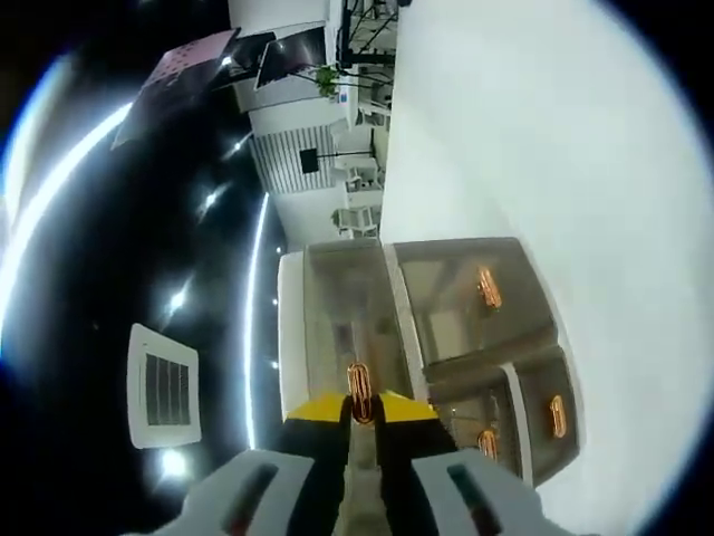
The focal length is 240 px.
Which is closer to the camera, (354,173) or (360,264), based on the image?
(360,264)

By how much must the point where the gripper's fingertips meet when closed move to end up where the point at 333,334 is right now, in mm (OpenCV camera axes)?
(-16, -18, 25)

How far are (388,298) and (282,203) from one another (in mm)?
5745

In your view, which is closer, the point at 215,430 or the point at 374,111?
the point at 374,111

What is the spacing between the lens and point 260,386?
3.831 meters

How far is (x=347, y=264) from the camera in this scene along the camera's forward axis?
0.578 ft

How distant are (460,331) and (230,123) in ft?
16.003

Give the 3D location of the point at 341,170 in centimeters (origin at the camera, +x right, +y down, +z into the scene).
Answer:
(-39.2, -226.1, 431.2)

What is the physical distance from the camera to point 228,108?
288.6 centimetres

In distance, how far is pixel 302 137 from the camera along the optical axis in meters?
4.027

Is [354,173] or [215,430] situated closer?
[215,430]

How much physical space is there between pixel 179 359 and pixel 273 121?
4.399 meters

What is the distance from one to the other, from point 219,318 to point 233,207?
6.448 ft

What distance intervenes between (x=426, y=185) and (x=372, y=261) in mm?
324

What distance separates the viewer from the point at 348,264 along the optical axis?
176 millimetres

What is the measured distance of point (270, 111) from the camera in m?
3.418

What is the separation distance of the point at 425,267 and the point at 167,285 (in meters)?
2.767

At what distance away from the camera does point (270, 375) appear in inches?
170.65

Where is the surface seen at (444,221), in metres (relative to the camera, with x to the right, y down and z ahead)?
(0.142, -0.106, 0.376)

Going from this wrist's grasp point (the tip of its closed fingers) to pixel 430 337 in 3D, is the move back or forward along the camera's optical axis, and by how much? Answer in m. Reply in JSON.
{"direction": "forward", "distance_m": 0.025}

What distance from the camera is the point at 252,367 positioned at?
3743 millimetres

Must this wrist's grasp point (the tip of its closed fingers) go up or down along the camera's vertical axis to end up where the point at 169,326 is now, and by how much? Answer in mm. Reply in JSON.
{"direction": "down", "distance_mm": 407}

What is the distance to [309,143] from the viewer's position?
4140 millimetres

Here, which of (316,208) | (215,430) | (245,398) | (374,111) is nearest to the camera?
(374,111)

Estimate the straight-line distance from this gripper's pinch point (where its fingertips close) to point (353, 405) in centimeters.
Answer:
2.2

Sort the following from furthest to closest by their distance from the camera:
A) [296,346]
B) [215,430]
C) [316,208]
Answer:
[316,208] → [215,430] → [296,346]

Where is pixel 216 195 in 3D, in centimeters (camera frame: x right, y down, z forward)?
(-227.3, -137.5, 300.7)
